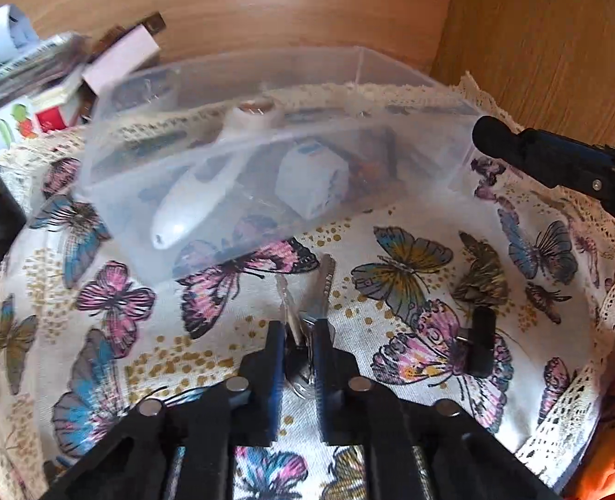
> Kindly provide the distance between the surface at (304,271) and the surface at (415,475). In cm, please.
approx. 12.0 centimeters
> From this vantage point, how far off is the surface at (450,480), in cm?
approx. 4.2 centimeters
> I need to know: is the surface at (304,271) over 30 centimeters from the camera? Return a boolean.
false
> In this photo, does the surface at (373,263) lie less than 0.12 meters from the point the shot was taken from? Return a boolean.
false
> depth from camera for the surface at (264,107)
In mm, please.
approx. 195 millimeters
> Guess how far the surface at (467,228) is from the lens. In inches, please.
approx. 7.6 inches
